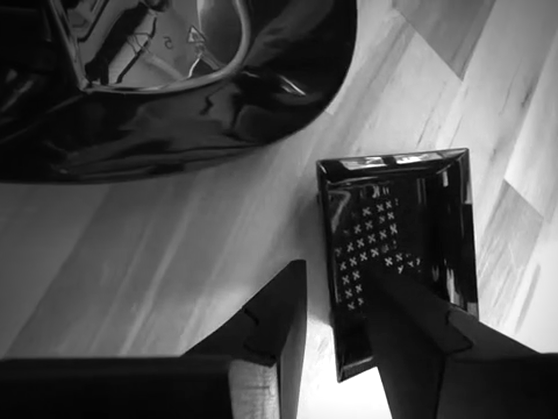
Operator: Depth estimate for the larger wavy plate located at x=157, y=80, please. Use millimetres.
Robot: 91mm
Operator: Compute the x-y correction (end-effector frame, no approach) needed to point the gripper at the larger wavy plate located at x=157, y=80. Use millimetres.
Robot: left 46mm, up 53mm
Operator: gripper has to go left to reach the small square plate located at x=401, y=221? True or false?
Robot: false
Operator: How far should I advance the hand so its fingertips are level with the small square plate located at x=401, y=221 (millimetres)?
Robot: 20mm
